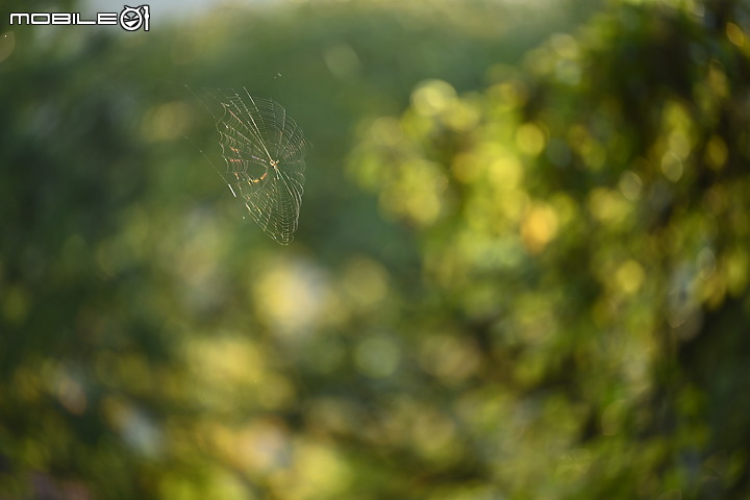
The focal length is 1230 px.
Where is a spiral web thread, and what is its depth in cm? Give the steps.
Pixel: (264, 159)
Edges: (243, 89), (286, 243)
Span in the image = sqrt((286 - 243)**2 + (243 - 89)**2) = 160 px
Physical span ~ 19.0 cm
Distance from the camera = focal length * physical span / span in the image = 1230 * 19.0 / 160 = 146.1 cm
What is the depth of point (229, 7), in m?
1.520
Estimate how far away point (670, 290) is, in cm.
151.1
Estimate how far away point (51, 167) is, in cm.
155.5
